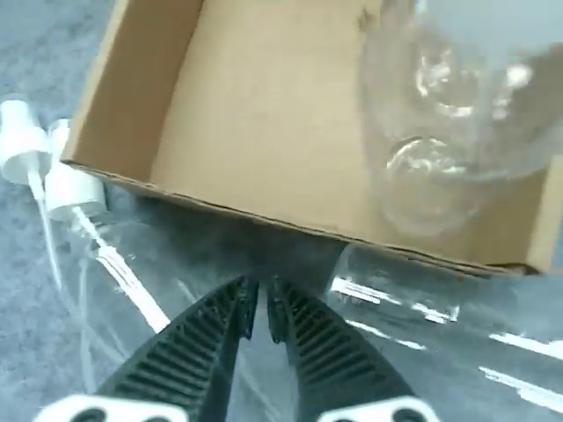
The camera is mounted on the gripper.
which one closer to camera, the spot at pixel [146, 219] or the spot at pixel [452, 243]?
the spot at pixel [452, 243]
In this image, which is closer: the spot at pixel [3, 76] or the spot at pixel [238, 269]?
the spot at pixel [238, 269]
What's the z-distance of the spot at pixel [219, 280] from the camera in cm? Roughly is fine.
16 centimetres
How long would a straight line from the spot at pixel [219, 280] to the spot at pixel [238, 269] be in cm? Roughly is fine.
1 centimetre
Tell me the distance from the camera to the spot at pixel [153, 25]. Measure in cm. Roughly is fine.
16 centimetres
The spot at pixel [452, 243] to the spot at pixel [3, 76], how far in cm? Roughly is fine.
24 centimetres
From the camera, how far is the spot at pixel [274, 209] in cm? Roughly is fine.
16 centimetres
